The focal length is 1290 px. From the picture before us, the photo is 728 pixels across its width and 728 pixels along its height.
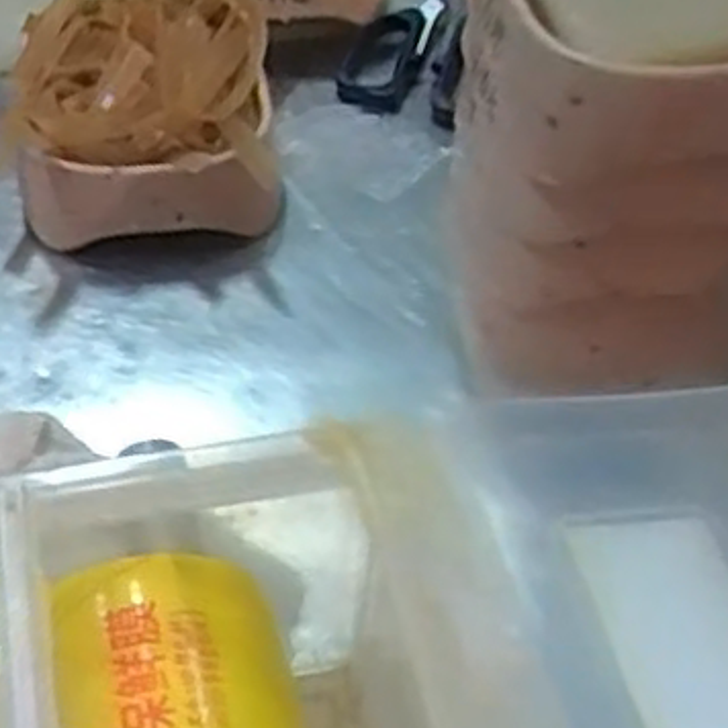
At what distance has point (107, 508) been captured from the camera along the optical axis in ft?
1.19

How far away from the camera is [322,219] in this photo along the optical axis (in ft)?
2.09

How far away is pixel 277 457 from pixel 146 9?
352mm

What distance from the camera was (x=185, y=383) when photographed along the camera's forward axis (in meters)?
0.55

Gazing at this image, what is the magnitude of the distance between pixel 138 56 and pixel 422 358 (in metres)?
0.19

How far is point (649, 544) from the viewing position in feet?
1.17

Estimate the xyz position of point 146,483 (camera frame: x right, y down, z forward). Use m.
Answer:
(-0.062, 0.034, 0.361)

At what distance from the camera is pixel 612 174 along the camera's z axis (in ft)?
1.46

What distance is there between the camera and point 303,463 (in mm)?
361

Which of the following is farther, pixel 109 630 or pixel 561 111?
pixel 561 111

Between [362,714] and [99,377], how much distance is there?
0.19 metres

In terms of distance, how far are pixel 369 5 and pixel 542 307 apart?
0.936 feet

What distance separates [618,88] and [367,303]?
0.20m

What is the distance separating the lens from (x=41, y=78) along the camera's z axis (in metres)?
0.62

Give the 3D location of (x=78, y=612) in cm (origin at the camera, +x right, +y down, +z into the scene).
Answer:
(-8.2, 7.2, 36.5)

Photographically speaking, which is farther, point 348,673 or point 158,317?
point 158,317

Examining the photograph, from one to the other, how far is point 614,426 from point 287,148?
0.33 meters

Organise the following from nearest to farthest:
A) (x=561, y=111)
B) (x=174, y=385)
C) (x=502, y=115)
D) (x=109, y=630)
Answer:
(x=109, y=630), (x=561, y=111), (x=502, y=115), (x=174, y=385)

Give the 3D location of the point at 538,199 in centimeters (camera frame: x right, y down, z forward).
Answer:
(6.3, -5.9, 47.1)

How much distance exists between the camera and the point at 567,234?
47.2 cm

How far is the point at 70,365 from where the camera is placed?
558mm

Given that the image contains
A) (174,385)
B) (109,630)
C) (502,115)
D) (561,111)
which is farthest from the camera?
(174,385)

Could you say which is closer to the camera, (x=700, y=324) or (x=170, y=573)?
(x=170, y=573)
